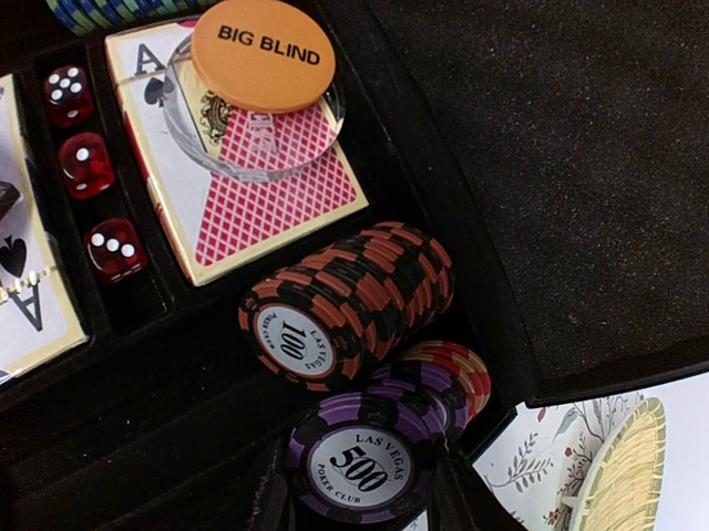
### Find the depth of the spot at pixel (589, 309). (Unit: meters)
Roughly 0.125 m.

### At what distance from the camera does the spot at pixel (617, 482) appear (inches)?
Roughly 8.8 in.

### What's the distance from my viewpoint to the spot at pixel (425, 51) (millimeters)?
Roughly 125 mm.

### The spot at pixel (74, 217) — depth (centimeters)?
Roughly 9.3 cm.

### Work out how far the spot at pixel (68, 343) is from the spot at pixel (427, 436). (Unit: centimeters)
Roughly 9.5 cm.

